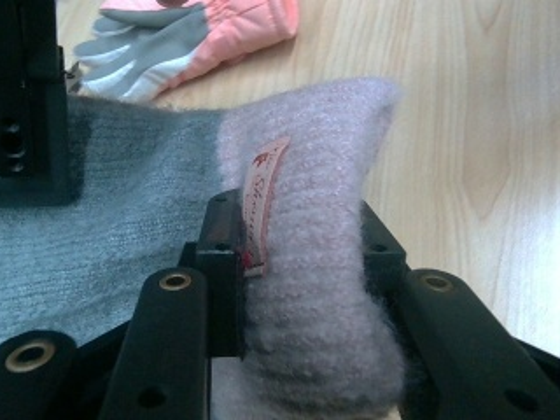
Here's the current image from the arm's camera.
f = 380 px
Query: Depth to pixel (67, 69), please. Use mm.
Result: 406 millimetres
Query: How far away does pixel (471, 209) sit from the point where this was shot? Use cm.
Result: 21.9 centimetres
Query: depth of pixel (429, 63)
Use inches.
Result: 10.2 inches
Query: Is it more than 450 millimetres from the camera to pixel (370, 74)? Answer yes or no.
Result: no
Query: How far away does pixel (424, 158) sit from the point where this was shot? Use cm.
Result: 23.7 centimetres
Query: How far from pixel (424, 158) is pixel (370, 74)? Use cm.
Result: 7.6 centimetres
